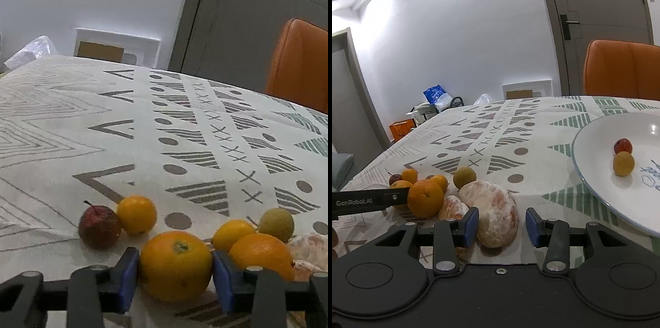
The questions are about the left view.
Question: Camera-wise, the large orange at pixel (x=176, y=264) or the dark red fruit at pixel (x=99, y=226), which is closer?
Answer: large orange

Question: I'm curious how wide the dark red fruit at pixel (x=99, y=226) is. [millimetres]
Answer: 25

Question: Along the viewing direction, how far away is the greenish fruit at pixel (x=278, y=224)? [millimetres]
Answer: 200

